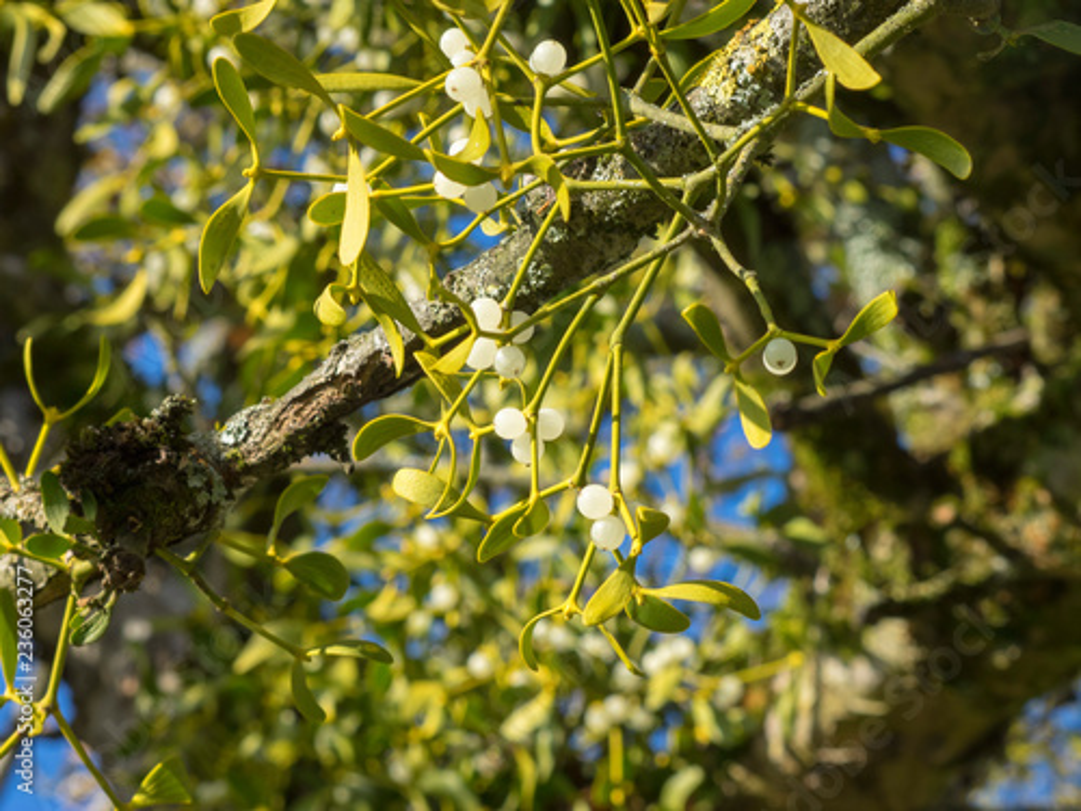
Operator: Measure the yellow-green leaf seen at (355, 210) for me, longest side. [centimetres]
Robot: About 2.7 cm.
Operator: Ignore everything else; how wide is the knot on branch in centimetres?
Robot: About 4.7 cm.
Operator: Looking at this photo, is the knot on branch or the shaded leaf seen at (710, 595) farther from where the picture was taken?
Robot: The knot on branch.
